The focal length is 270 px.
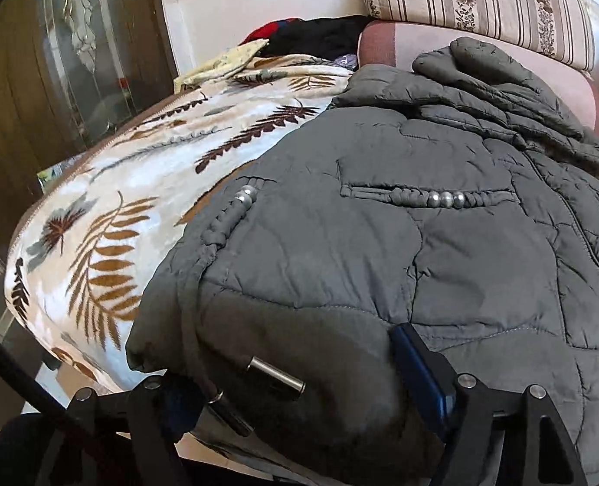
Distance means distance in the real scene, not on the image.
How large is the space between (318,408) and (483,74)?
0.425 m

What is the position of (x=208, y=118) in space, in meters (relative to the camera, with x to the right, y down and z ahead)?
(-0.161, -0.221, 0.415)

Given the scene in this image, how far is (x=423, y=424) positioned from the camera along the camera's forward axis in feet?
0.224

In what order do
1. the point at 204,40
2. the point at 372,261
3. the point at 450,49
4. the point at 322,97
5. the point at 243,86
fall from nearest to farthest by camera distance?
the point at 372,261, the point at 450,49, the point at 322,97, the point at 243,86, the point at 204,40

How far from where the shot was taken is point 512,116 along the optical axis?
217 mm

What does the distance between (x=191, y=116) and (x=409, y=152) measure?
0.450 metres

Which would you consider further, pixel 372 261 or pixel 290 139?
pixel 290 139

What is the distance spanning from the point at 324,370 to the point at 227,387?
0.128 ft

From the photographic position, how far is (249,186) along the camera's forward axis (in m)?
0.158

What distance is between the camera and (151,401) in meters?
0.061

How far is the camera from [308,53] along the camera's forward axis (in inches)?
25.25

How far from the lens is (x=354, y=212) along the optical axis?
0.148 meters

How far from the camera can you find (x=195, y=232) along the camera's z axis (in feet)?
0.443

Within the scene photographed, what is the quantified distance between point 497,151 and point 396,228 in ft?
0.610

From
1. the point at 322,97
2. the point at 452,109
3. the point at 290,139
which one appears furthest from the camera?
the point at 322,97

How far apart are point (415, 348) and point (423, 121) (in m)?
0.254

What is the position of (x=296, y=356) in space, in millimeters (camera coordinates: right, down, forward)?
(-1, 42, 92)

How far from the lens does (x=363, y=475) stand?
0.072m

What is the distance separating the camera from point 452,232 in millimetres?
134

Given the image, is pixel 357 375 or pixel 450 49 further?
pixel 450 49

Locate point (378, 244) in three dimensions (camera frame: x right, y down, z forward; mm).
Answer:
(40, 1, 131)

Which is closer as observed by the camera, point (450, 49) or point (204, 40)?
point (450, 49)

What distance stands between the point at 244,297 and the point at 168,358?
43 mm
